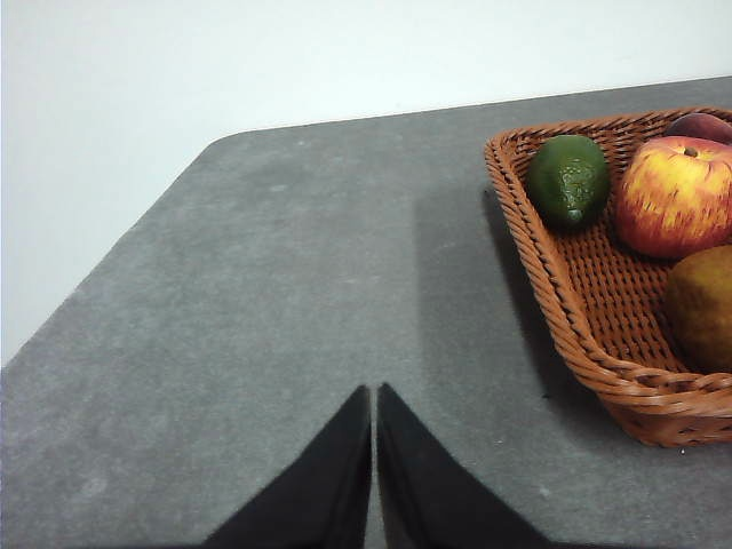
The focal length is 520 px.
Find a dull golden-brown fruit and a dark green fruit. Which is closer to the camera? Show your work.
Dull golden-brown fruit: pixel (702, 305), depth ≈ 24.4 cm
Dark green fruit: pixel (570, 178), depth ≈ 34.9 cm
Depths: 24.4 < 34.9
Answer: dull golden-brown fruit
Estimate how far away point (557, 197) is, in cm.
35.0
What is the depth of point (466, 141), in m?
0.595
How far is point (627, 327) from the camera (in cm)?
28.7
